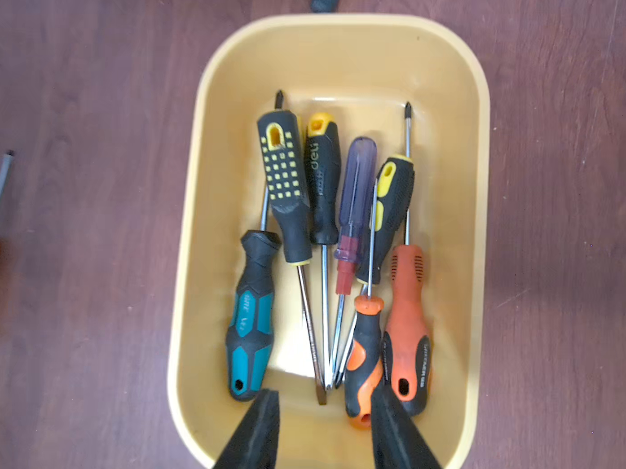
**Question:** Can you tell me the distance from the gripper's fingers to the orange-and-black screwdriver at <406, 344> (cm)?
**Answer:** approx 11 centimeters

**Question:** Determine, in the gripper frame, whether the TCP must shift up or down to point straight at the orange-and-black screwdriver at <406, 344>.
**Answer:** It's down.

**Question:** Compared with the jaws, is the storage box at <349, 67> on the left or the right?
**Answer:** It's right for the storage box at <349, 67>.

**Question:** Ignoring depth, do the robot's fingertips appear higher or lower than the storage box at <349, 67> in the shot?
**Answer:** In the shot, the robot's fingertips appear lower than the storage box at <349, 67>.

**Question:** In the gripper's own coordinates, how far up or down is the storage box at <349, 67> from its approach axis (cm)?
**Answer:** You'd move 9 centimeters up.

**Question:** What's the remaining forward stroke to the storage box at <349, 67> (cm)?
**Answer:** Around 17 centimeters to go.

